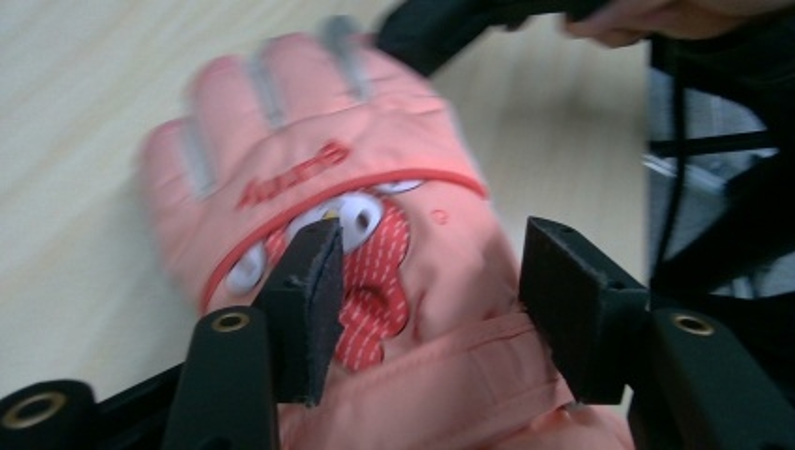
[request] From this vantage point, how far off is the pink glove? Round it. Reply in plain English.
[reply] In this image, the depth of the pink glove is roughly 10 centimeters.
